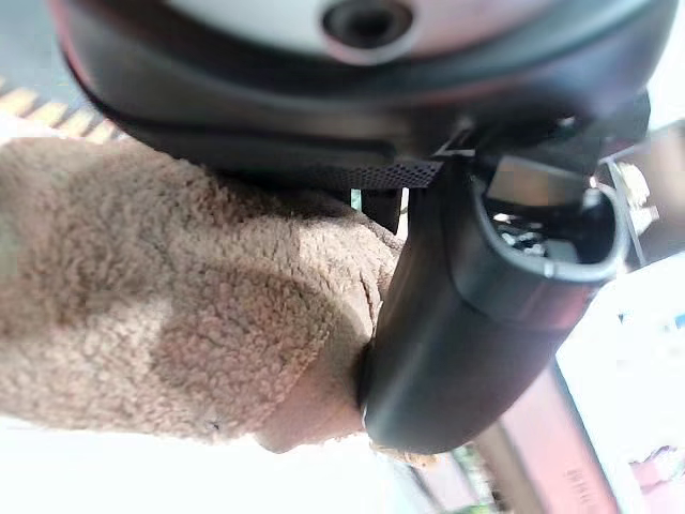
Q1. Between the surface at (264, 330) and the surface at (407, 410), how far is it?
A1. 3.5 centimeters

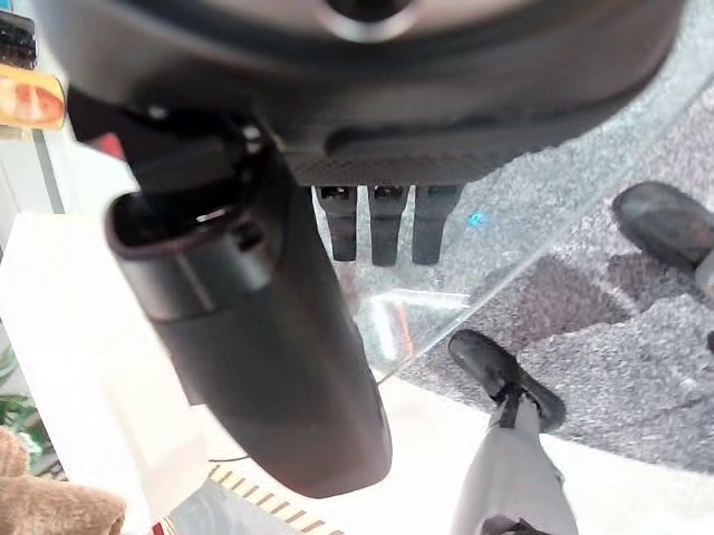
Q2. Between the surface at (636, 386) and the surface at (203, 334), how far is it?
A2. 67.3 centimeters

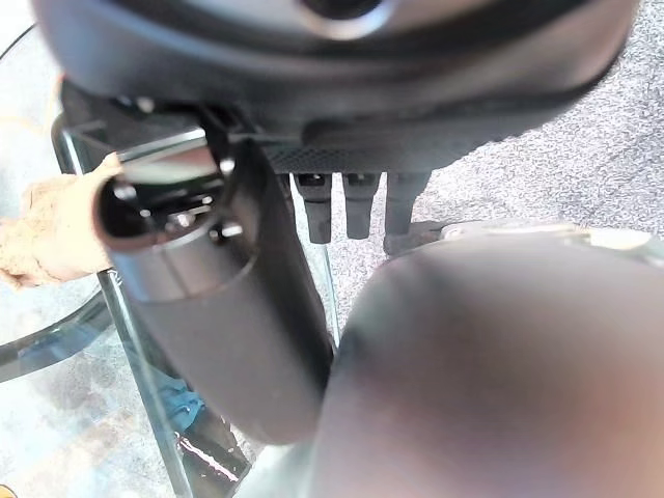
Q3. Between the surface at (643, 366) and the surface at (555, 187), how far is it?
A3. 63.0 centimeters

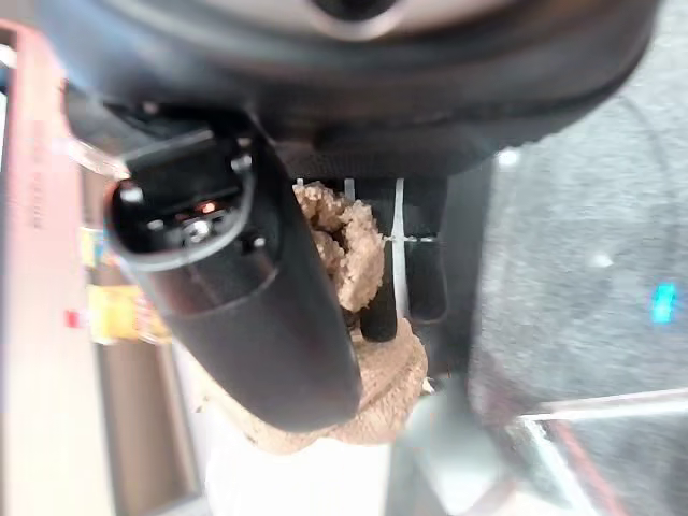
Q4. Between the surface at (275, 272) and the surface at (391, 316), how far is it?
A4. 8.0 centimeters

